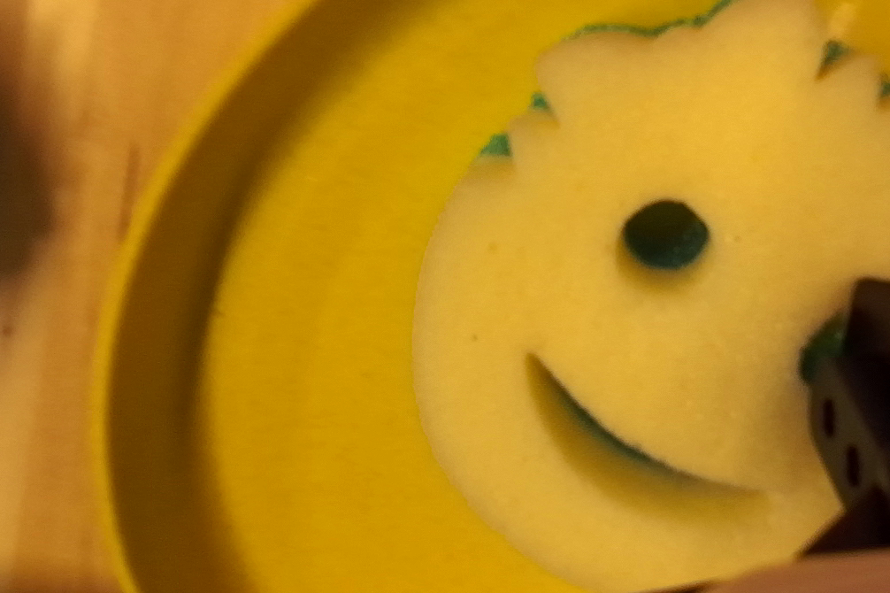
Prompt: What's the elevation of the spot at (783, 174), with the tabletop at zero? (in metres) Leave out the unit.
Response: 0.039

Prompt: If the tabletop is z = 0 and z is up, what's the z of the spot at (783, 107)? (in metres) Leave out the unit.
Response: 0.037

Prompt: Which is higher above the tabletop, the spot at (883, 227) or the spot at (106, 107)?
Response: spot at (883, 227)

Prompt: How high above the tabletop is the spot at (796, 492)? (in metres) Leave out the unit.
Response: 0.047

